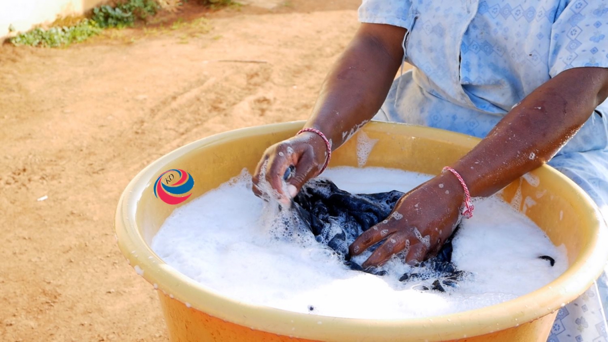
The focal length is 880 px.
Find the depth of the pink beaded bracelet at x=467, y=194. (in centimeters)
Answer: 105.9
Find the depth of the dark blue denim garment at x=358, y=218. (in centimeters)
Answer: 113.5
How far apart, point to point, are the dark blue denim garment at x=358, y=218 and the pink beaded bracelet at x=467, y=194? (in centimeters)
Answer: 15.1
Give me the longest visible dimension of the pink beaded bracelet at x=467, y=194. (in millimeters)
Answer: 67
